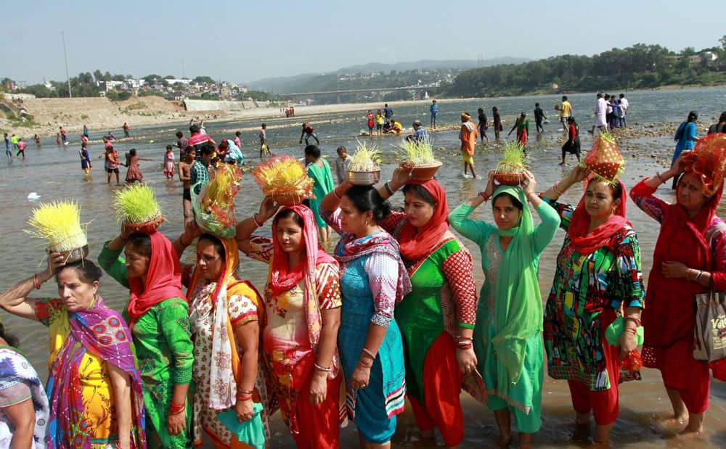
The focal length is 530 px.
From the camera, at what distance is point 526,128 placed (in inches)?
643

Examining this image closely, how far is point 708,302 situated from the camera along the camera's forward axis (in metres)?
3.00

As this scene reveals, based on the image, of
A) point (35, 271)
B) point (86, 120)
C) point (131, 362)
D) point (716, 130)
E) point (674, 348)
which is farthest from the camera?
point (86, 120)

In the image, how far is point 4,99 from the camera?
201 feet

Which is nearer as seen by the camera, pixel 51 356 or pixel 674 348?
pixel 51 356

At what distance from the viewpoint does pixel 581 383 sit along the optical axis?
10.0 ft

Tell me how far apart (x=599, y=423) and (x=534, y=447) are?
424 millimetres

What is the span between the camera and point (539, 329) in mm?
2893

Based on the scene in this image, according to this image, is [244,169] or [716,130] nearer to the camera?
[716,130]

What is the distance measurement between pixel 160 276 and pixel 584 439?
2686mm

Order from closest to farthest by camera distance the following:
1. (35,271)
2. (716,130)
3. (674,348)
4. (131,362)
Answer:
(131,362)
(674,348)
(35,271)
(716,130)

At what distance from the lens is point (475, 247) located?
730cm

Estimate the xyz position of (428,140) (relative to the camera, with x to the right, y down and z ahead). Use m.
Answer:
(0.43, -0.55, 3.46)

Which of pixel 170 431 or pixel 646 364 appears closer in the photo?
pixel 170 431

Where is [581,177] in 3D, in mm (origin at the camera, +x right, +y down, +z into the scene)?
(1247, -270, 3006)

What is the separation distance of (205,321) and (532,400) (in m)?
1.81

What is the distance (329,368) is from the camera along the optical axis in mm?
2535

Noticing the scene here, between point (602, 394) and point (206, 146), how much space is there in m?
6.95

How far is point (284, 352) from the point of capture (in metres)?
2.56

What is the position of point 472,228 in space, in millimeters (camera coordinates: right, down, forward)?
(644, 21, 3100)

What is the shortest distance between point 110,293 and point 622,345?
18.0 feet

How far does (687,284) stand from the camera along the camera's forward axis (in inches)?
121

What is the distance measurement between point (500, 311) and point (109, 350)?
77.7 inches
